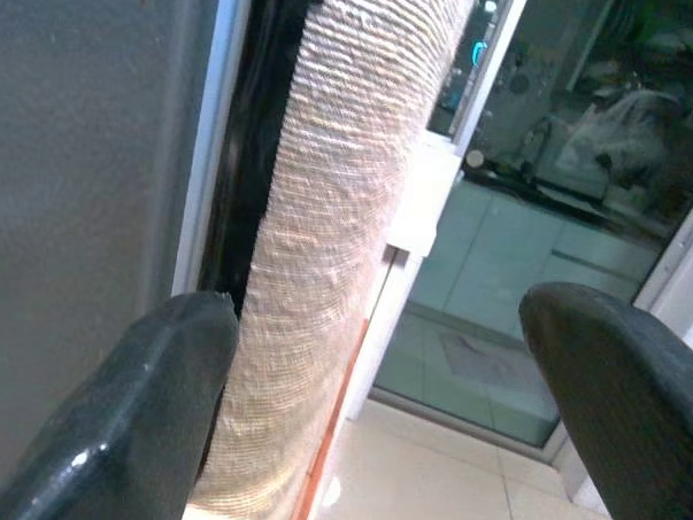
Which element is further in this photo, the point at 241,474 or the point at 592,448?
the point at 241,474

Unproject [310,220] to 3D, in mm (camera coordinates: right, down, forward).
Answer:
(-8, -8, 104)

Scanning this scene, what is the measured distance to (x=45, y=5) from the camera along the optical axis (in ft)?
0.29

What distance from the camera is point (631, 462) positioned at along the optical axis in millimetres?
66

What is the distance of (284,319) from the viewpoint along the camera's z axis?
112 millimetres

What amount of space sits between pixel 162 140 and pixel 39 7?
0.03 metres

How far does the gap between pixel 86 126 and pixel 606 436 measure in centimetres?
10.8

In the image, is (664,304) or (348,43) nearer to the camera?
(348,43)

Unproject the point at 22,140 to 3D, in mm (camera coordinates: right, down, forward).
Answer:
(-65, -24, 94)

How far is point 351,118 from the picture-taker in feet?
0.32

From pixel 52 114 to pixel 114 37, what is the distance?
2.0 centimetres

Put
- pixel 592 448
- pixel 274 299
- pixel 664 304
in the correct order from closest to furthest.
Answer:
pixel 592 448 < pixel 274 299 < pixel 664 304

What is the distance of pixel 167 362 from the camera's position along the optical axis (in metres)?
0.07

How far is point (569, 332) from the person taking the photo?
0.08 metres

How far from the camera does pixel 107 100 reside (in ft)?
0.29

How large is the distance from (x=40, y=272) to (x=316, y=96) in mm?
76

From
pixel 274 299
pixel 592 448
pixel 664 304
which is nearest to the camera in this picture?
pixel 592 448

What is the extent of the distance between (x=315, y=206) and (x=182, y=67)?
0.04 m

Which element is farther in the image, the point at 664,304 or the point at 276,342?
the point at 664,304

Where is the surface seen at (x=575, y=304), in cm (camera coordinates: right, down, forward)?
(4.1, 0.8, 8.4)

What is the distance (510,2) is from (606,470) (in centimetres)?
97.0

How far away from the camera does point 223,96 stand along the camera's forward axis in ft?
0.30

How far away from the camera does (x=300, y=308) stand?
113 mm
